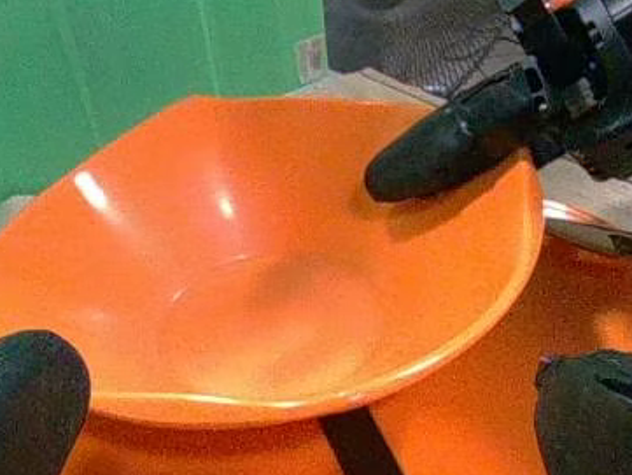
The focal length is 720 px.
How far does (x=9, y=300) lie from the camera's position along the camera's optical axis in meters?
0.236

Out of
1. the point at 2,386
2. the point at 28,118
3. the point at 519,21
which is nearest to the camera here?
the point at 2,386

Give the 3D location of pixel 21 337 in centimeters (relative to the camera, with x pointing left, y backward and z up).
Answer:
(3.7, -8.6, -1.2)

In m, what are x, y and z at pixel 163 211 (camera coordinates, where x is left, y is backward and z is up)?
(0.067, -0.310, 0.011)

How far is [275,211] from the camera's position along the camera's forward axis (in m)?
0.323

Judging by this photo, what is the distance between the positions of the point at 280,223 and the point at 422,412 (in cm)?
11.8

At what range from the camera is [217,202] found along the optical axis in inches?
12.64

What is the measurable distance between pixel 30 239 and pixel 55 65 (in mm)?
156

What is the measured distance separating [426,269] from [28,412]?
0.207 meters

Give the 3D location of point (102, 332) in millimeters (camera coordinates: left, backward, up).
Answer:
(80, -262, -36)

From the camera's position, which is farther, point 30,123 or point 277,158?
point 30,123

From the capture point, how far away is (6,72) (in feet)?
1.217

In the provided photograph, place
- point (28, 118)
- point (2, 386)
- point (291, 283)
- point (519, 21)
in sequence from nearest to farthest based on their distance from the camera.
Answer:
point (2, 386), point (519, 21), point (291, 283), point (28, 118)

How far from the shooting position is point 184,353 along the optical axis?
0.897 ft

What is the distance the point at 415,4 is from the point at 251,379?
63.5 cm

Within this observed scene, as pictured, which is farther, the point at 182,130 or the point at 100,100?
the point at 100,100

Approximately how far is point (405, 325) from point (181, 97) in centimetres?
23.8

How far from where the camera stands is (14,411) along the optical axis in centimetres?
7.3

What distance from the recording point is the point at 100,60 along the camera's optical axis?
39.8cm

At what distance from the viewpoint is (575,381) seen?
9.2cm

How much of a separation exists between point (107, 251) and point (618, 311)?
192 mm

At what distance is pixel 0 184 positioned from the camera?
0.391m

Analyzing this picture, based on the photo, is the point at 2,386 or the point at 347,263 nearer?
the point at 2,386
